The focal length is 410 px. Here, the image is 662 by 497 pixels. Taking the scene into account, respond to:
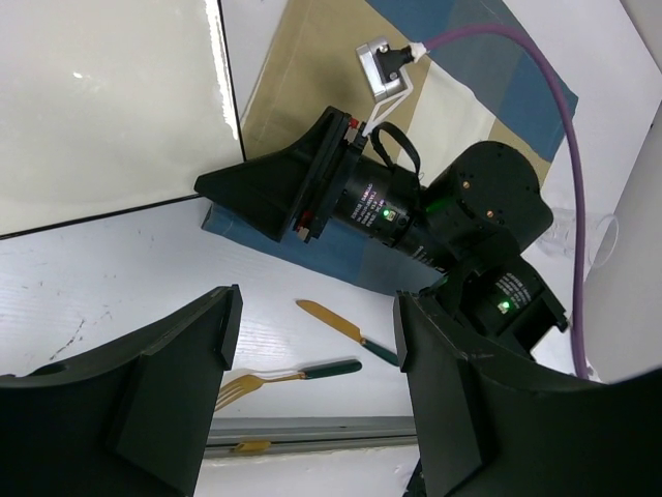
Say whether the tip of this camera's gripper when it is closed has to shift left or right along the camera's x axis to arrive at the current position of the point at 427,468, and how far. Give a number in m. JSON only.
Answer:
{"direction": "right", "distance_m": 0.032}

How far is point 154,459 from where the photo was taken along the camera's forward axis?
87 mm

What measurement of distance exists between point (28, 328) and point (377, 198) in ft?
0.930

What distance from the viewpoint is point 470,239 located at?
0.885 ft

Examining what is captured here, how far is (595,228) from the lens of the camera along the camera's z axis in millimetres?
756

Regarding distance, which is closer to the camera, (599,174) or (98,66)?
(98,66)

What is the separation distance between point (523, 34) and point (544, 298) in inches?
15.09

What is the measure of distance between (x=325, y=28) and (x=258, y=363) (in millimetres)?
336

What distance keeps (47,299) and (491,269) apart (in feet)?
1.116

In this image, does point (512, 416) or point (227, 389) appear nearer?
point (512, 416)

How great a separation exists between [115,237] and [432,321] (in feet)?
0.968

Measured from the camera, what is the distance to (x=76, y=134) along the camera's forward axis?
0.290 m

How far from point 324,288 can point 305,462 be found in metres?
0.227

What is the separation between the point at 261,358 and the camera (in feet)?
1.418

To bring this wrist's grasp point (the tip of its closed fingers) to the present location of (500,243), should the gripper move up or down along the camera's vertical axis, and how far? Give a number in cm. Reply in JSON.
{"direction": "up", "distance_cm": 2.2}

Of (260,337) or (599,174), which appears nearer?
(260,337)

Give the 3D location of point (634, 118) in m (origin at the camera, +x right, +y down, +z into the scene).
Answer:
(0.552, -0.243, 0.730)

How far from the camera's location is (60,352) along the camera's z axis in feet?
1.065

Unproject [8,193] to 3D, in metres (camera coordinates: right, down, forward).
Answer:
(-0.223, -0.041, 0.278)

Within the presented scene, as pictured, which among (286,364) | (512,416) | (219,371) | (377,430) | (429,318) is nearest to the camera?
(512,416)

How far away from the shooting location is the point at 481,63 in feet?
1.590

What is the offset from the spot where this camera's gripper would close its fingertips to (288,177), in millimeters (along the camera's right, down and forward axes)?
(-25, -70, 142)

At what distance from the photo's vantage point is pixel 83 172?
0.299 meters

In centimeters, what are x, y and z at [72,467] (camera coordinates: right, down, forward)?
(-4.1, 3.4, 6.4)

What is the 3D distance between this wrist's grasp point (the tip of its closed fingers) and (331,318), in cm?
32.4

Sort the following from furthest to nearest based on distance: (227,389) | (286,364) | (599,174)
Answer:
1. (599,174)
2. (286,364)
3. (227,389)

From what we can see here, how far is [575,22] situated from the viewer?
562 mm
